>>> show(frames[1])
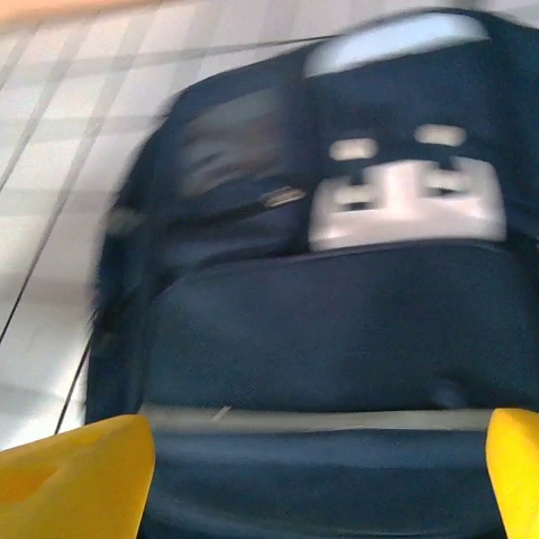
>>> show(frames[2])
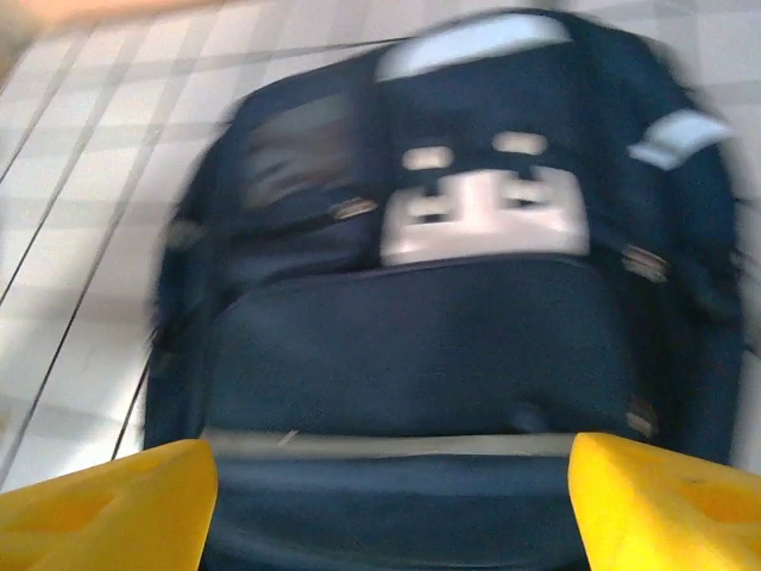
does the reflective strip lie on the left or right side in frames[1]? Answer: right
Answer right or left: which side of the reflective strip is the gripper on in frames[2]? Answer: left
